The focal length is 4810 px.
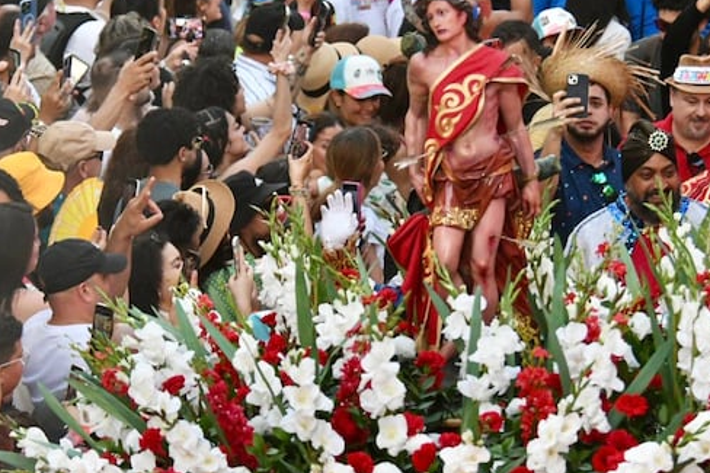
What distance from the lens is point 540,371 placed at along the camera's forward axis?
37.6 feet

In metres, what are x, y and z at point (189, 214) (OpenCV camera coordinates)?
(-0.60, -0.08, 17.42)

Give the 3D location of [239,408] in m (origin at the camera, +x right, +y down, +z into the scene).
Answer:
(-0.28, 0.42, 11.65)

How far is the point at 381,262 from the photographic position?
17.2 meters

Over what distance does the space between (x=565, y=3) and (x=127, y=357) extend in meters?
12.1

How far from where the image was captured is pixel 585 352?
11.6 meters

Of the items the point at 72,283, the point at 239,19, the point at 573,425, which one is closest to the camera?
the point at 573,425

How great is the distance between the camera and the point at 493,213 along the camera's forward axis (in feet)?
43.7

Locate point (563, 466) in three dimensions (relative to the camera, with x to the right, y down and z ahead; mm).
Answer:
(489, 539, 11281)

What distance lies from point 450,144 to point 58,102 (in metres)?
6.64

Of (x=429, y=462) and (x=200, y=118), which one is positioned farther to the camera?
(x=200, y=118)

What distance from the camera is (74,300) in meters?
16.5

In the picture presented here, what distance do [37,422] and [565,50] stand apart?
2612 millimetres

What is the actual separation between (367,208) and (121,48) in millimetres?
2614

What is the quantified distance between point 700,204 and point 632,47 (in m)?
6.45

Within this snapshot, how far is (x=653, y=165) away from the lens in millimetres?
16953

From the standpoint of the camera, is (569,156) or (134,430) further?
(569,156)

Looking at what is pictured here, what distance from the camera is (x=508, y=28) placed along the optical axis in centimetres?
2105

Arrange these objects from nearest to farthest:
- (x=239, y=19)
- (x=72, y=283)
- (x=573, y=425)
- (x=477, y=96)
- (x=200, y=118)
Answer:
(x=573, y=425) < (x=477, y=96) < (x=72, y=283) < (x=200, y=118) < (x=239, y=19)

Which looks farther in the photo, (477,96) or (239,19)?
(239,19)

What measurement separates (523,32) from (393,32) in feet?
12.1

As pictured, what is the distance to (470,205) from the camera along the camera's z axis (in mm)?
13289

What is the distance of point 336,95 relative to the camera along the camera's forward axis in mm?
20619
